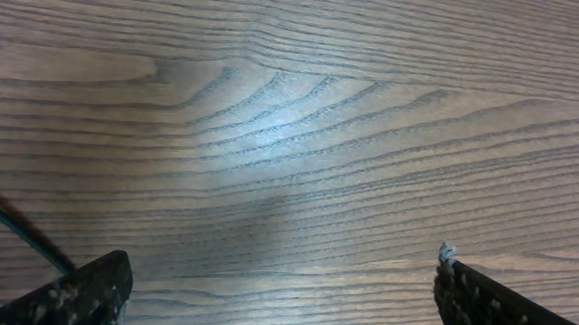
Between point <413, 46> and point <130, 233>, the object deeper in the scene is point <413, 46>.
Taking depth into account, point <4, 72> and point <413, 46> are 9.0 in apart.
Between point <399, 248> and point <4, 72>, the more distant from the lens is point <399, 248>.
